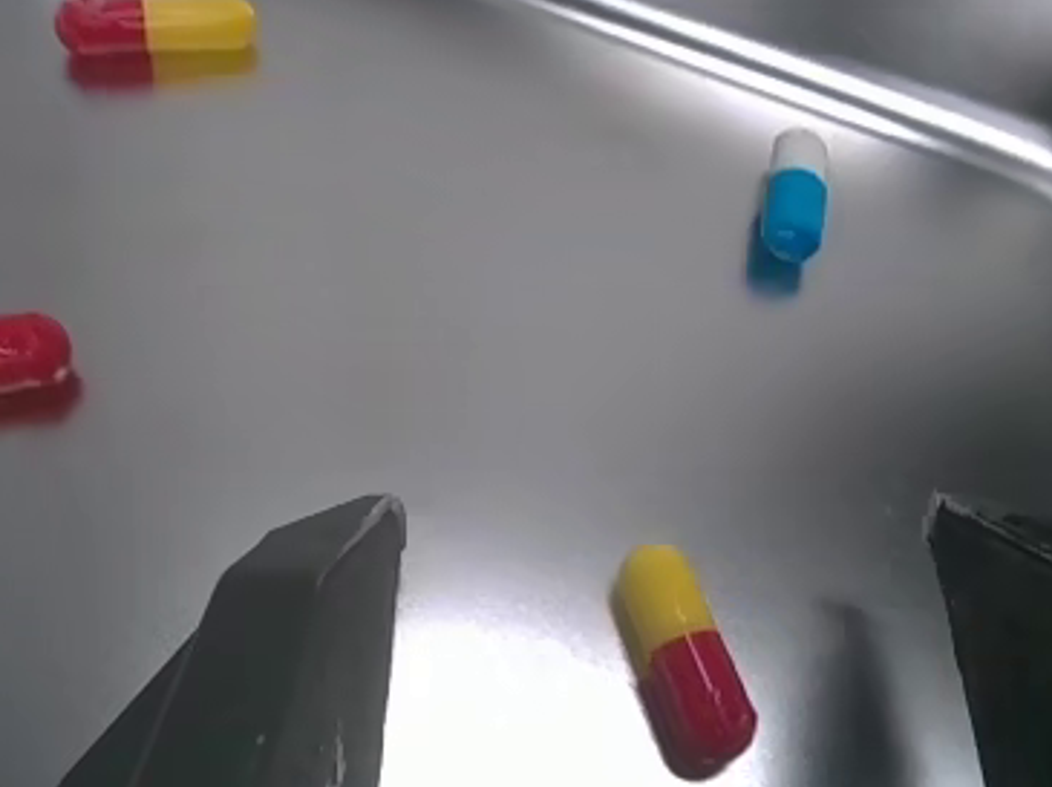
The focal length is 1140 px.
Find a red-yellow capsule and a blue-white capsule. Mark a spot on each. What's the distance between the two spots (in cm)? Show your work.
Red-yellow capsule: at (687, 670), depth ≈ 10.1 cm
Blue-white capsule: at (802, 162), depth ≈ 14.0 cm
Gap in the image plane ≈ 5.7 cm
Depth gap = 14.0 − 10.1 = 3.9 cm
Distance = √(gap in the image plane² + depth gap²) = √(5.7² + 3.9²) = 6.9 cm
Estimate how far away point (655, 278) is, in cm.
13.4
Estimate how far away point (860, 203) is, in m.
0.147
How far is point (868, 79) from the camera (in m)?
0.157
